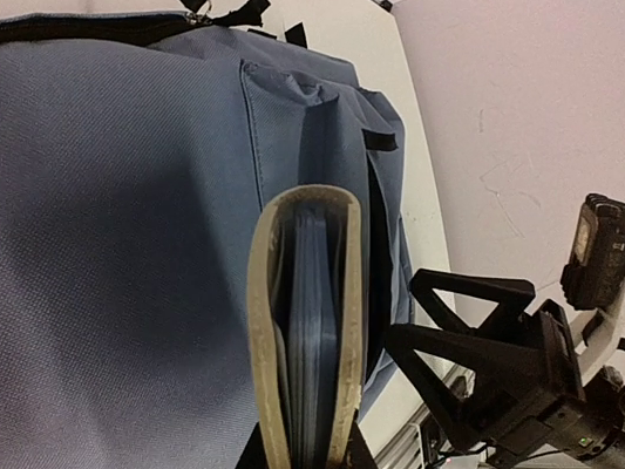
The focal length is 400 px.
How far away from the viewer does point <434, 161> sit? (Unit: inches) Answer in JSON. -> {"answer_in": 29.7}
Range to point <436, 4>? (Unit: inches) Answer in JSON. -> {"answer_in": 27.6}
I want to know how far point <552, 423> is from the camera. (Unit: inches) Answer in JSON. -> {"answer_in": 6.3}
How far would I have to move to get from point <434, 161> to point <222, 378> in a straight line? (Unit: inches) Answer in JSON. -> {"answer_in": 27.0}
Point <243, 79> — depth? (Unit: inches) Answer in JSON. -> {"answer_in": 7.0}
